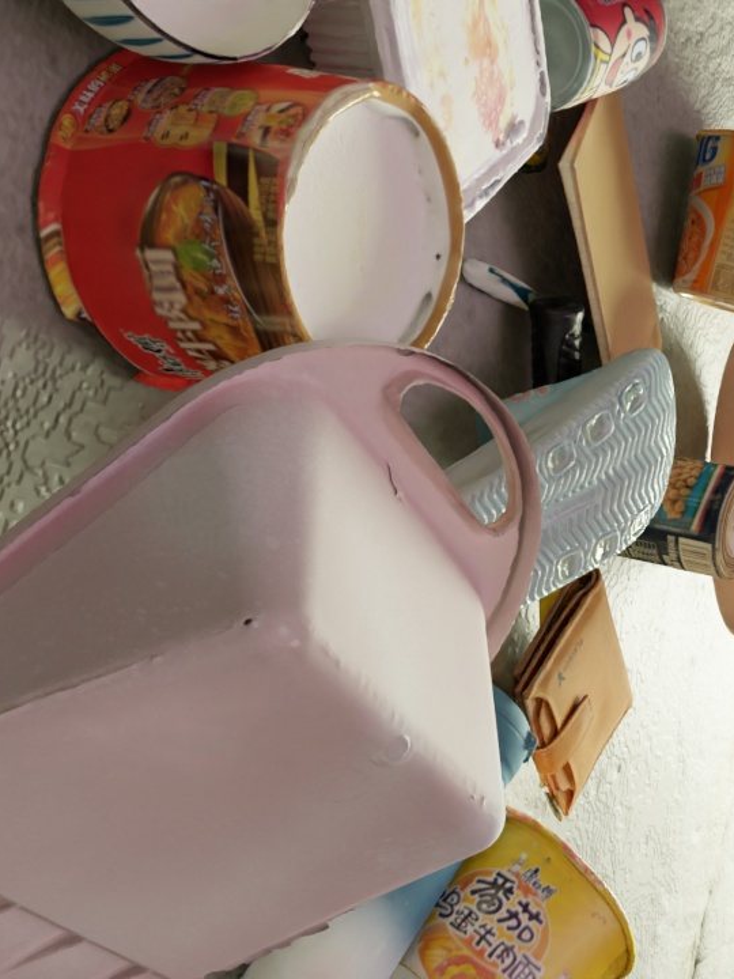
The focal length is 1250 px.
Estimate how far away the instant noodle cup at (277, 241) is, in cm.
48.0
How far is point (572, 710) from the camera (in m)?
0.760
